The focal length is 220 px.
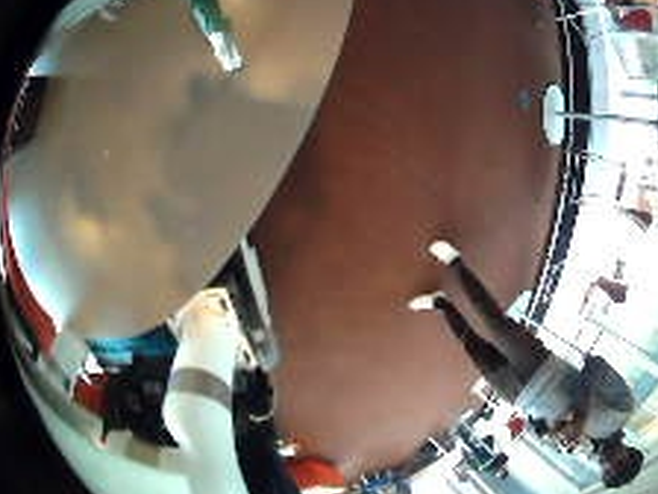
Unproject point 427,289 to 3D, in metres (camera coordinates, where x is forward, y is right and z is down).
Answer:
(1.452, 0.684, 0.318)

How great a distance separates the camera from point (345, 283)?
1262 millimetres

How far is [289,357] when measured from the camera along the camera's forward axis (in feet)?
4.479

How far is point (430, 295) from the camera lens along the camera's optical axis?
1397mm

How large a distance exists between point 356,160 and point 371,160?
3.09 inches

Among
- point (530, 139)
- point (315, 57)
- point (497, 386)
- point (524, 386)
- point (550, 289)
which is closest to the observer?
point (315, 57)

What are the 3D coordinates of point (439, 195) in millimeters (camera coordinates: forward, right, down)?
(1188, 655, -310)

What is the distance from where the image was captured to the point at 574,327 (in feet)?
4.858

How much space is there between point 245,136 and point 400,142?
1.012 metres

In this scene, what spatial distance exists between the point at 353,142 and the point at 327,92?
0.264 m

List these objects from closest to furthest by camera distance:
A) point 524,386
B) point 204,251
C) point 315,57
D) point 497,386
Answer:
point 315,57
point 204,251
point 524,386
point 497,386

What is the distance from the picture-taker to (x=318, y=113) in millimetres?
898

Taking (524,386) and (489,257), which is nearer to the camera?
(524,386)

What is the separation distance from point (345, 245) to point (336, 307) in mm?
392

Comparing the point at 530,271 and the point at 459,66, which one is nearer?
the point at 459,66

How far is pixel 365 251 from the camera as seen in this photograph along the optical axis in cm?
121.7

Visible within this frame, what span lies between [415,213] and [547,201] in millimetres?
1796

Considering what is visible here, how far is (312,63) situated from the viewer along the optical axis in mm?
196

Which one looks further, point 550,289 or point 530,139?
point 550,289

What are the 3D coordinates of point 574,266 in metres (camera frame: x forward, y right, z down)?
(1.454, 2.654, 0.305)

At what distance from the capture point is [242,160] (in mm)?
229

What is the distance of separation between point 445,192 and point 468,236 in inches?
17.27

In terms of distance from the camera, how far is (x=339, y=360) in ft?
4.894
